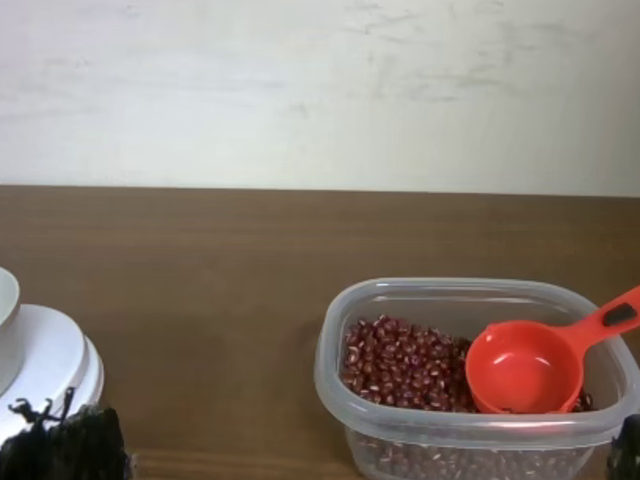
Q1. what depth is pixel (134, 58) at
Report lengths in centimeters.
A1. Around 59.2 cm.

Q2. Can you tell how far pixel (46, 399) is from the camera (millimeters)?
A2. Around 293 mm.

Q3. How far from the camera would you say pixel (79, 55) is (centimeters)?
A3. Around 59.6 cm.

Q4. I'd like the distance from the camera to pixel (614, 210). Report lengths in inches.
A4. Around 22.6 in.

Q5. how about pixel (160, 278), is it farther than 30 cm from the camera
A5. Yes.

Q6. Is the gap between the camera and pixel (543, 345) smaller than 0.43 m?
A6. Yes.

